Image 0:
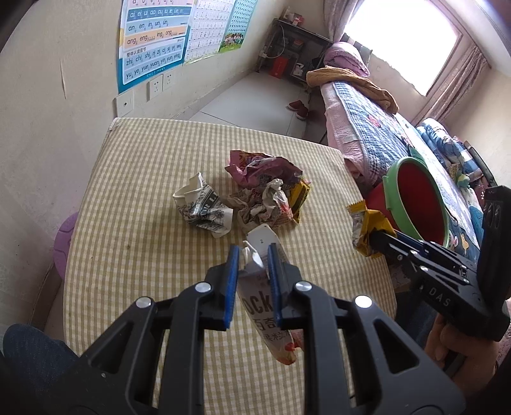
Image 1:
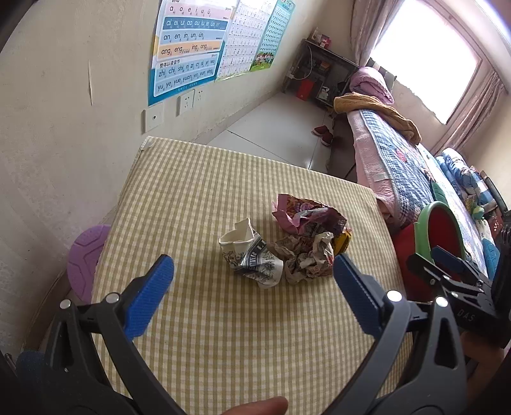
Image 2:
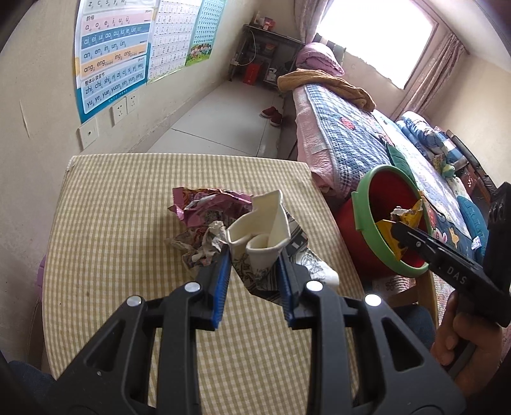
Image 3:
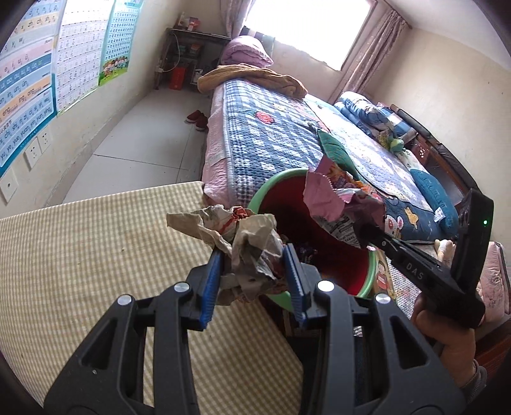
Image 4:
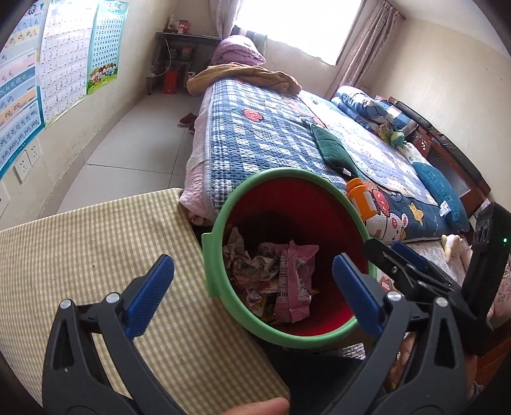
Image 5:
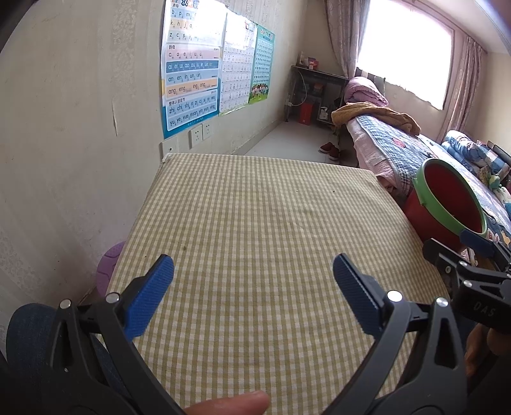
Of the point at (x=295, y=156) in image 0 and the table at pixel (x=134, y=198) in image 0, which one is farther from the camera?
The point at (x=295, y=156) in image 0
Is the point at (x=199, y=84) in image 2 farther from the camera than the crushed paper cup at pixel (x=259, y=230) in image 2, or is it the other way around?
The point at (x=199, y=84) in image 2
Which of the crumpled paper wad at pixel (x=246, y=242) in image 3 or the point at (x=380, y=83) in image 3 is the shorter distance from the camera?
The crumpled paper wad at pixel (x=246, y=242) in image 3
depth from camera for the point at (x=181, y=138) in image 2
112 cm
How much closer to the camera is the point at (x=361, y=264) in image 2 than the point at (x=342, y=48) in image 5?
141 cm
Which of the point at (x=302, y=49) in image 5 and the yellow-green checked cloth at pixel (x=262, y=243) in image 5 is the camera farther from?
The point at (x=302, y=49) in image 5
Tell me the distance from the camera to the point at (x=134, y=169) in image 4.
97 cm
